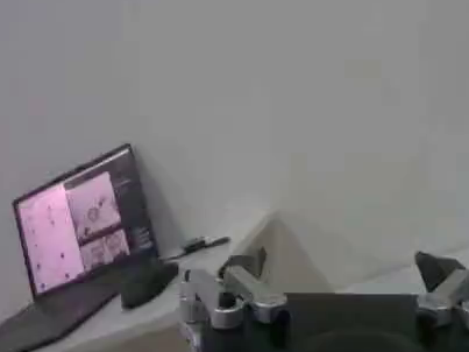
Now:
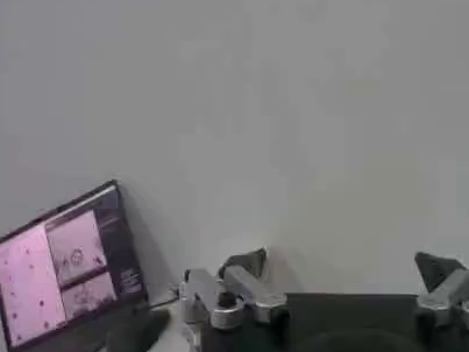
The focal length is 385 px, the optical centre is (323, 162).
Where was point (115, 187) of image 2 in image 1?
[129, 150]
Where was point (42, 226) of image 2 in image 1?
[61, 185]
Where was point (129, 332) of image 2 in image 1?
[141, 279]
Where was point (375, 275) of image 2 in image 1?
[371, 241]
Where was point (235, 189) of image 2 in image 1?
[242, 155]
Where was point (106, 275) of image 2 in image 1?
[120, 232]
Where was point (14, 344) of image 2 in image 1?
[39, 291]
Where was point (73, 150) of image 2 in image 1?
[90, 114]
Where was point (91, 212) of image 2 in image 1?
[106, 174]
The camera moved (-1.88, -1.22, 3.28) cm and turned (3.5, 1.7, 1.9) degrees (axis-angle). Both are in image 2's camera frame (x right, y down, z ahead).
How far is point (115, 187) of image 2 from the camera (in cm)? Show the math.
Match in image 1: (129, 150)
Lens distortion: small
With the camera's turn undone = (129, 150) rotated by (-3.5, -1.7, -1.9) degrees = (114, 180)
Parallax in y = 180 - 187 = -7 px, too small to triangulate
Depth by eye ≈ 78.4 cm
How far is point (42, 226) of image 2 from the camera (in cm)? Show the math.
Match in image 1: (61, 185)
Lens distortion: small
With the camera's turn undone = (61, 185) rotated by (-3.5, -1.7, -1.9) degrees = (44, 219)
Parallax in y = 219 - 226 = -7 px, too small to triangulate
Depth by eye ≈ 83.5 cm
